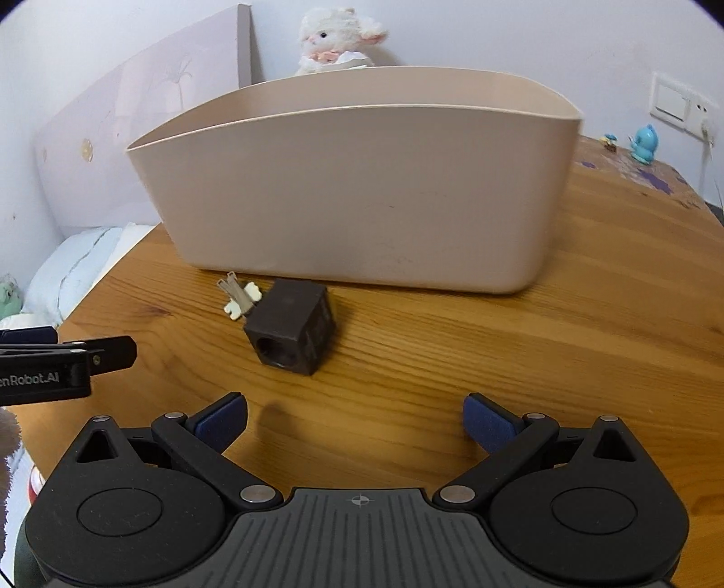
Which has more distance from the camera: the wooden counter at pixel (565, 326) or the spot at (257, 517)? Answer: wooden counter at pixel (565, 326)
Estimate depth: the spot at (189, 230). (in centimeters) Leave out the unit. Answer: 20.9
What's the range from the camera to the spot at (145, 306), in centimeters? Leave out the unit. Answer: 23.8
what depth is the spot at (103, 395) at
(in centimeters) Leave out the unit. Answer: 18.0
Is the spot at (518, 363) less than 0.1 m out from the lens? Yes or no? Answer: No.
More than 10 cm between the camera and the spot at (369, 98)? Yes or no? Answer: Yes.
